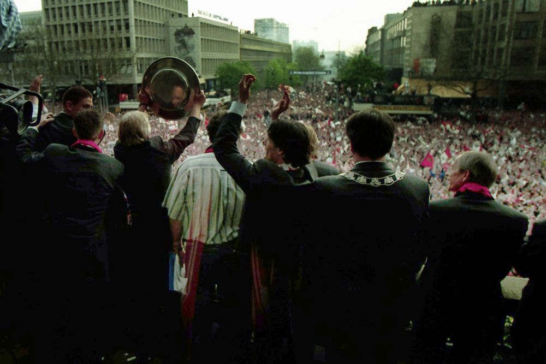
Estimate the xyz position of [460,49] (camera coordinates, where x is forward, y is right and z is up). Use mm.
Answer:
(44656, 18945, 13441)

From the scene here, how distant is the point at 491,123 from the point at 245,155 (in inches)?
878

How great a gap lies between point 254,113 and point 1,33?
108 feet

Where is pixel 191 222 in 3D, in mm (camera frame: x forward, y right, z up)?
(2377, -437, -218)

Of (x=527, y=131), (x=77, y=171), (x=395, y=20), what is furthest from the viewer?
(x=395, y=20)

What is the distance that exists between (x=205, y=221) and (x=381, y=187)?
37.3 inches

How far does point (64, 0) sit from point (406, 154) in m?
48.6

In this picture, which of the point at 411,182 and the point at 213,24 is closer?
the point at 411,182

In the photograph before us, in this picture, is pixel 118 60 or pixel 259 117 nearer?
pixel 259 117

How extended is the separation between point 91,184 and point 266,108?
38.8 meters

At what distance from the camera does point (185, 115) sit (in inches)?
122

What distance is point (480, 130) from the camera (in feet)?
82.2

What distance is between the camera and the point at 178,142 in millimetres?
2750

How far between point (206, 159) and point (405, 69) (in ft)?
186

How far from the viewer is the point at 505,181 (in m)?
11.4

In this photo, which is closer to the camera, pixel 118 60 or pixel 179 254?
pixel 179 254

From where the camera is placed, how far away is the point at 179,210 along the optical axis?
239cm

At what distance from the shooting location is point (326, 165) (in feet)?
8.00

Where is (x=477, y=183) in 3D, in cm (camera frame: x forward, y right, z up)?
(218, 101, -1)

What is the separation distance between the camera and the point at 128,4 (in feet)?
156

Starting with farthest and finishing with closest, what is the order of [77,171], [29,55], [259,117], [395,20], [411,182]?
1. [395,20]
2. [29,55]
3. [259,117]
4. [77,171]
5. [411,182]

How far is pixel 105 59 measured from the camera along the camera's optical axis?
4581 cm

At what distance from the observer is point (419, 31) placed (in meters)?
50.4
